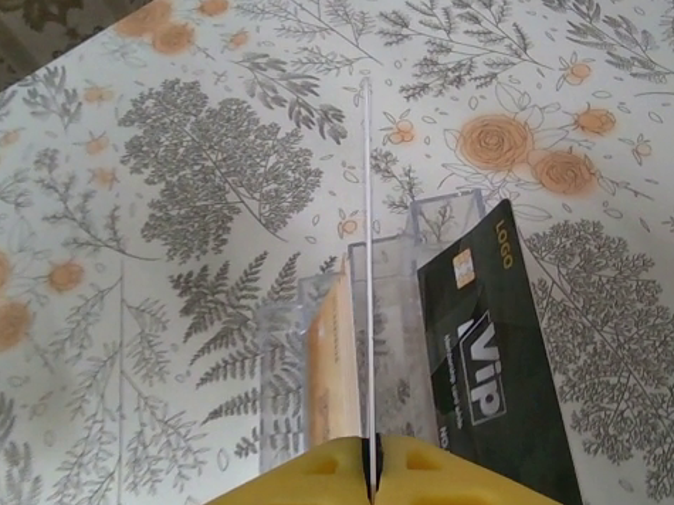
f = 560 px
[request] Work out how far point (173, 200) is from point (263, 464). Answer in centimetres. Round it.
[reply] around 16 cm
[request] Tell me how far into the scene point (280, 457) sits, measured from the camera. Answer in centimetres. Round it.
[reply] around 25 cm
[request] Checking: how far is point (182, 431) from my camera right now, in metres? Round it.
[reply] around 0.26 m
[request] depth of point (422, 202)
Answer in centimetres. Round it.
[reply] around 29 cm
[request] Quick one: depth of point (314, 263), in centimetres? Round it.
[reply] around 29 cm
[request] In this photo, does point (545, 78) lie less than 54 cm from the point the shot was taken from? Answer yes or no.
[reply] yes
